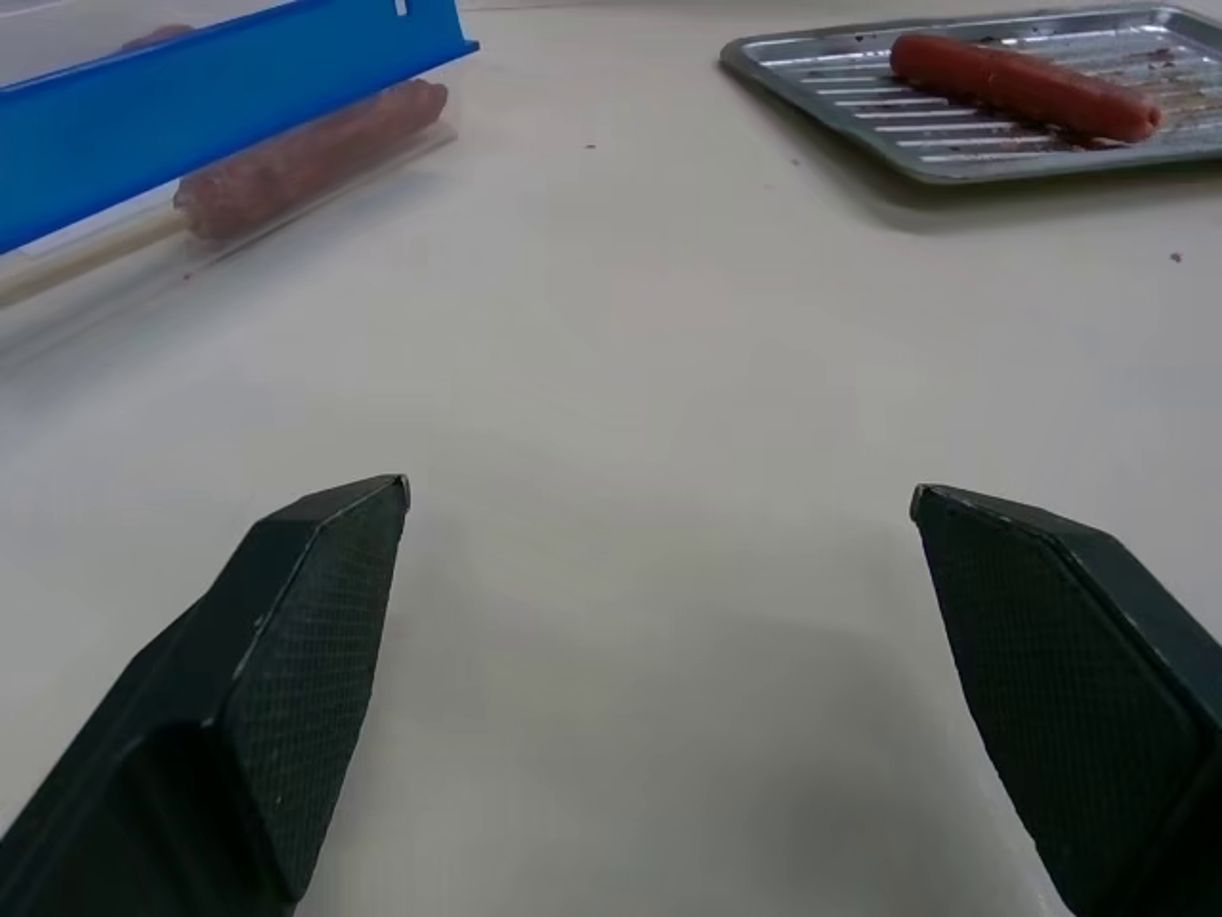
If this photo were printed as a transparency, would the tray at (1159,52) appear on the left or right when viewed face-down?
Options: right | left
left
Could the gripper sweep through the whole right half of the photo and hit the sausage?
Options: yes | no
yes
